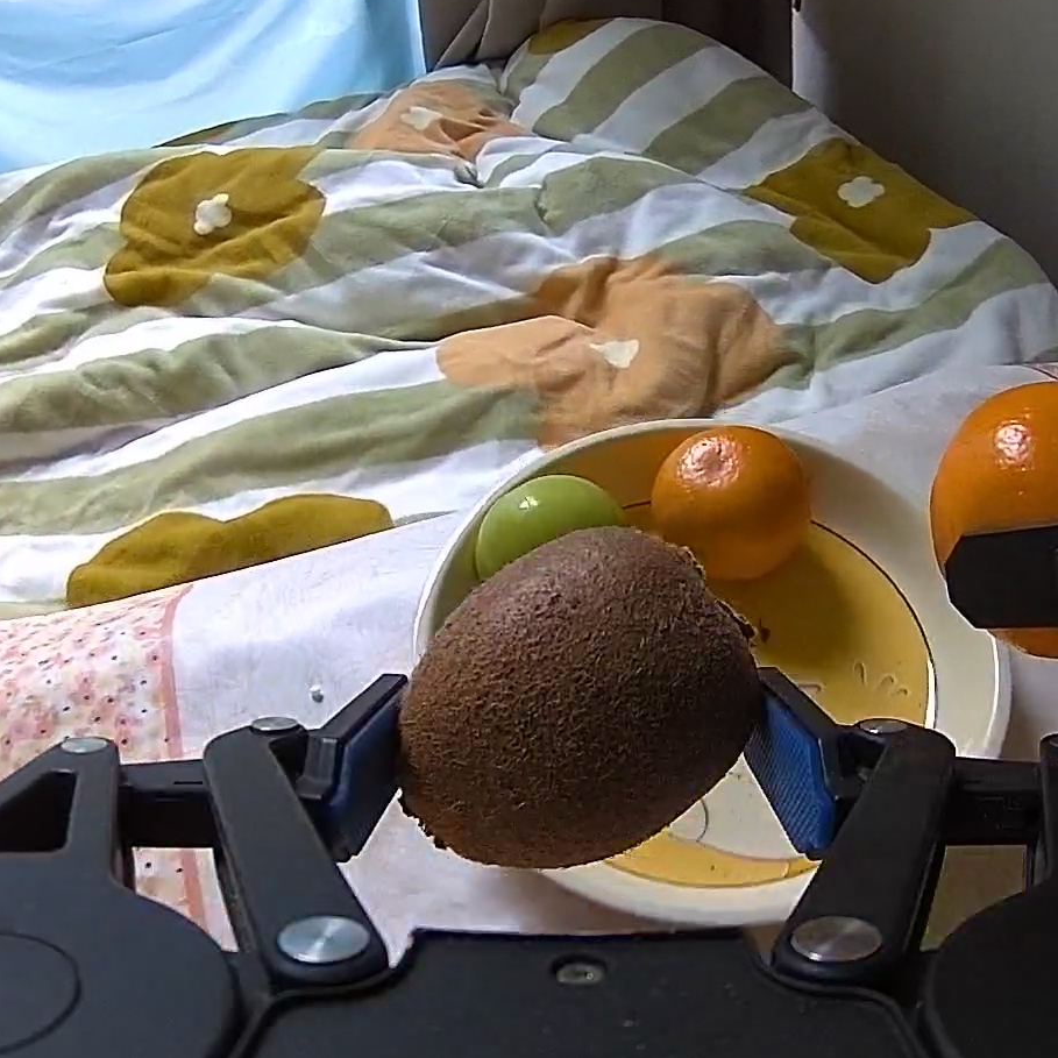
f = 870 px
the fuzzy matt kiwi @ (590, 691) width across - 0.056m
the cream plate @ (856, 618) compared to the soft printed cloth @ (92, 382), nearer - The cream plate
dist the soft printed cloth @ (92, 382) to the fuzzy matt kiwi @ (590, 691) - 0.730m
